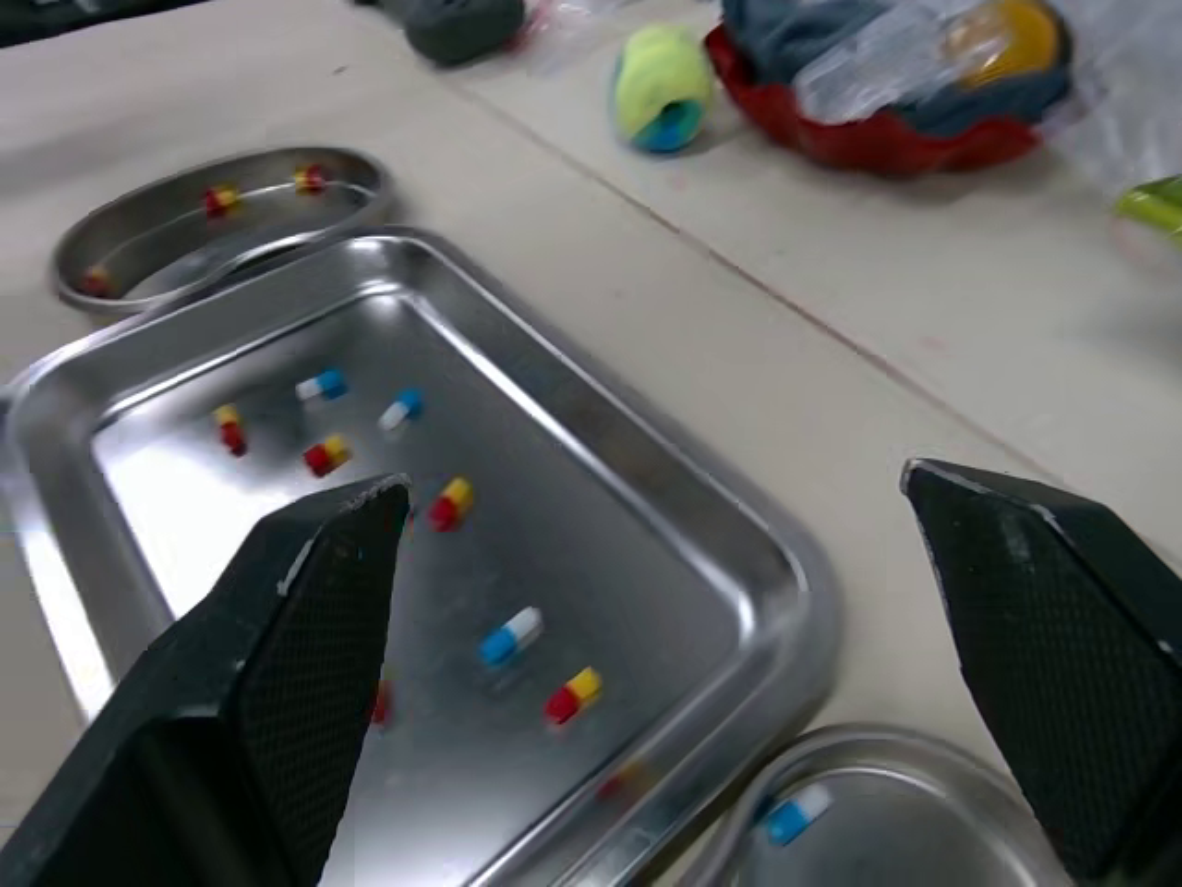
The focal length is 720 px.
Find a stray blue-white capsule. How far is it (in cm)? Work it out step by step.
Location: (519, 632)
Endpoints: (484, 658), (540, 616)
Apparent size = sqrt((540 - 484)^2 + (658 - 616)^2) = 70 px
Real size ≈ 2.3 cm
Distance from the camera = focal length * real size / apparent size = 720 * 2.3 / 70 = 23.7 cm
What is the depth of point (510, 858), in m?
0.200
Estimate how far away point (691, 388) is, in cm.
31.5
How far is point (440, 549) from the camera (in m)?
0.268
